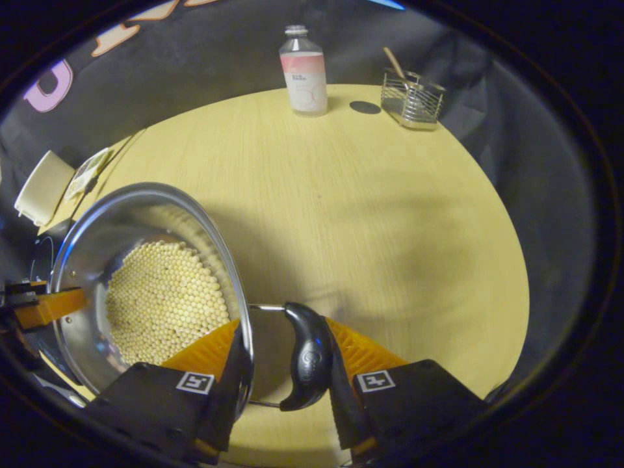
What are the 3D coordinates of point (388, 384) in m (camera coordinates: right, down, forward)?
(0.034, 0.067, 0.058)

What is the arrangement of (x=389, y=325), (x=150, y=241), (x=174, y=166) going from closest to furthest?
(x=389, y=325) < (x=150, y=241) < (x=174, y=166)

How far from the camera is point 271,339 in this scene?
155 mm

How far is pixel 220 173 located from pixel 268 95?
27.0 cm

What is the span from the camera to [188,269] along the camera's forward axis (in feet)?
0.577

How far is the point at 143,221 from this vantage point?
0.166m

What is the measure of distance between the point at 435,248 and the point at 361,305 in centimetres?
10.3

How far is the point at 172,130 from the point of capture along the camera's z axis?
30.9 cm

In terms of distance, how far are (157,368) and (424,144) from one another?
1.268ft

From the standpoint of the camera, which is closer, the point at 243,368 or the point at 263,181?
the point at 243,368

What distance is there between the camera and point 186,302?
0.536 ft

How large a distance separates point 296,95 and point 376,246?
0.873ft

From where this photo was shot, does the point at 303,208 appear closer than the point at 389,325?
No

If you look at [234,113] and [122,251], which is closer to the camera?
[122,251]

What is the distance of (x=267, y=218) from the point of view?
0.688 feet

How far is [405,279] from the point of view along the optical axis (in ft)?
0.585

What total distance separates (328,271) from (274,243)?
5.9 centimetres

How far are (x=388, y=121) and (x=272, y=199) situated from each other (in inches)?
9.88

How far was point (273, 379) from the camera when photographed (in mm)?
137

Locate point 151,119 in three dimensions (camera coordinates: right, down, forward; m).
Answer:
(-0.376, -0.330, 0.323)

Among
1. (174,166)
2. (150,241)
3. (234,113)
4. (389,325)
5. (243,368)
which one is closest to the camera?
(243,368)

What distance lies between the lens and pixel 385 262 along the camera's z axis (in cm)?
18.6

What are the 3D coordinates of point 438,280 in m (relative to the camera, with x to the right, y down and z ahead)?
(0.128, 0.050, 0.176)
